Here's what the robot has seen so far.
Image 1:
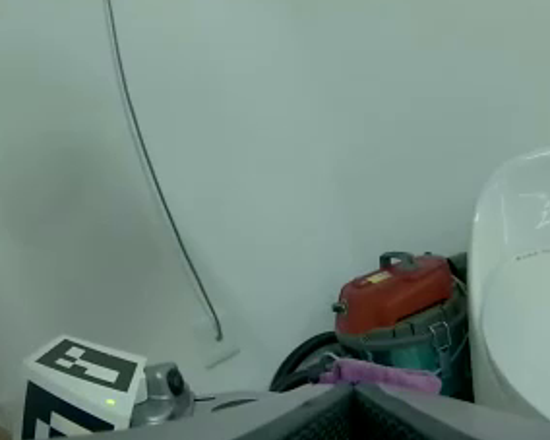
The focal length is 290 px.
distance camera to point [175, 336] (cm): 55.0
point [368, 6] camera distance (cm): 86.9
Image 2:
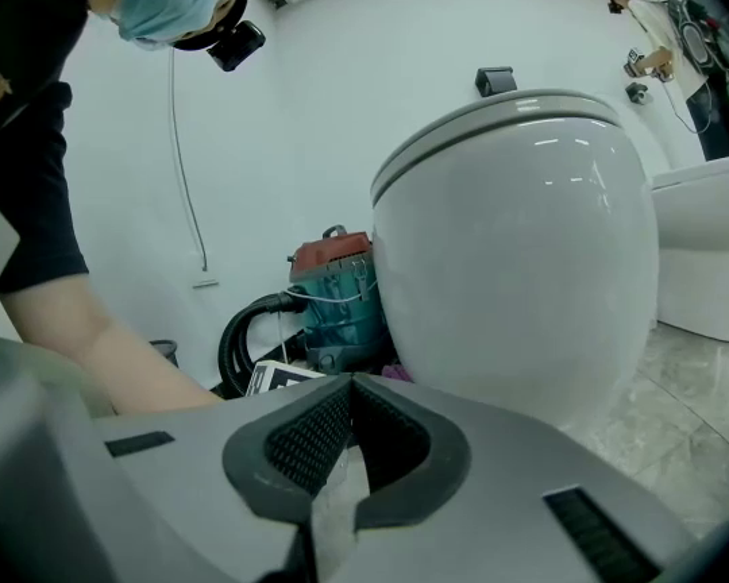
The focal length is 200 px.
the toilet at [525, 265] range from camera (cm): 13.0
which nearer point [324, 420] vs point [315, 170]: point [324, 420]
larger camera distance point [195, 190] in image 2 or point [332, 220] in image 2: point [332, 220] in image 2
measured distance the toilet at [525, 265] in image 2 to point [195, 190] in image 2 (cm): 76.7
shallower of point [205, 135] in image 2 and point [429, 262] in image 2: point [429, 262] in image 2
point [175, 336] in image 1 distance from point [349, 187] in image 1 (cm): 72.2
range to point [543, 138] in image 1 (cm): 57.4
